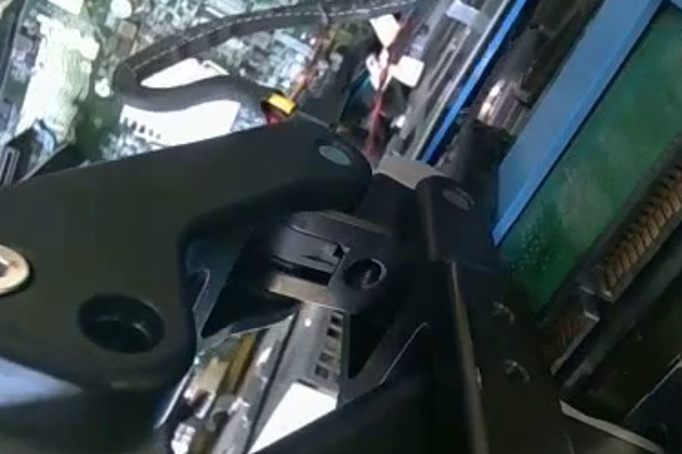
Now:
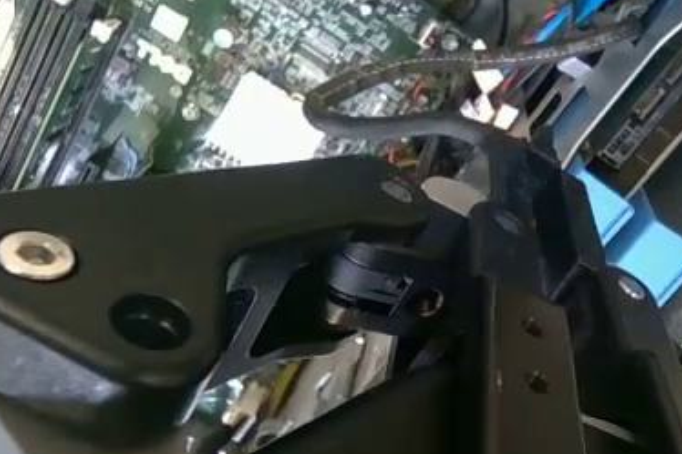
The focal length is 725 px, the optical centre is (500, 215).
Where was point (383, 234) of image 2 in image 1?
on the gripper
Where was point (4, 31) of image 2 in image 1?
out of view
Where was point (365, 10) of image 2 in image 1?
out of view
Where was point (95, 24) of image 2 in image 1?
out of view
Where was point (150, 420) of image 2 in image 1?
on the gripper
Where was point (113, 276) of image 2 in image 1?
on the gripper
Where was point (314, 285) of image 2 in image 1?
on the gripper
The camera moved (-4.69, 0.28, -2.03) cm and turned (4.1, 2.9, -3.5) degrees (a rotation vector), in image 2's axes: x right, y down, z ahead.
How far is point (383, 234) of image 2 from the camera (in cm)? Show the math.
Same point in image 1: it moves with the camera, so can't triangulate
Depth by eye ~ 10.6 cm
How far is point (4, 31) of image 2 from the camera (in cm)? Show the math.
Same point in image 1: out of view, so can't triangulate
Depth by eye ~ 31.9 cm
